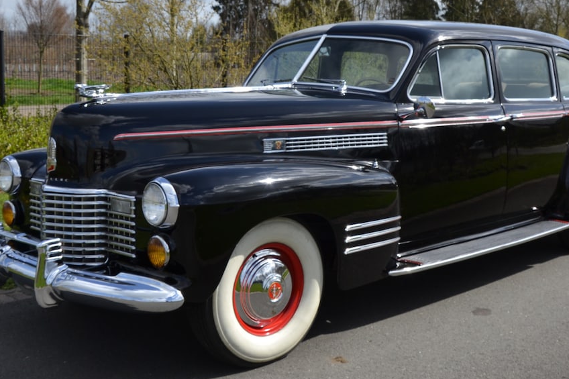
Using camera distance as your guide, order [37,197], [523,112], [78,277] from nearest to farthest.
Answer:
1. [78,277]
2. [37,197]
3. [523,112]

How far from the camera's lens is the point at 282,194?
3.90m

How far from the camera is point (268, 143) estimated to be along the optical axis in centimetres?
431

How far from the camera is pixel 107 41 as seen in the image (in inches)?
457

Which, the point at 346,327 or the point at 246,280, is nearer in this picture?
the point at 246,280

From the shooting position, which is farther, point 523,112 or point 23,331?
point 523,112

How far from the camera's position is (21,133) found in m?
9.62

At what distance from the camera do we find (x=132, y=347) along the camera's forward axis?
14.2ft

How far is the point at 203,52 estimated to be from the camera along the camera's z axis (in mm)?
11593

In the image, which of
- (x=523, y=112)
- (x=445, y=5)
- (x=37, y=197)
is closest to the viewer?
(x=37, y=197)

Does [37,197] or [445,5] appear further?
[445,5]

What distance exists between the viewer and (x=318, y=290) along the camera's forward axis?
169 inches

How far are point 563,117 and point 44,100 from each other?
849cm

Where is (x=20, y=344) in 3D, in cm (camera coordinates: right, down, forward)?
(-151, 89, 438)

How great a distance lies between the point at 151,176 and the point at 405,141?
1.77m

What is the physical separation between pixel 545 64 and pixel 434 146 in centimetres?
188

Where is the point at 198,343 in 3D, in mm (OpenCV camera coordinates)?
(-498, 900, 4427)

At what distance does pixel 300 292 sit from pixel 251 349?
45 centimetres

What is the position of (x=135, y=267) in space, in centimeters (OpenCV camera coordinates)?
(-76, 39, 385)

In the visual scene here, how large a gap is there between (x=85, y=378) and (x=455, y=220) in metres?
2.72

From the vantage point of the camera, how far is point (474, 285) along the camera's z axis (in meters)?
5.62

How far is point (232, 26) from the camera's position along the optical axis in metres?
34.8

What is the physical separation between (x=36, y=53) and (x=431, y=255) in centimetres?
965
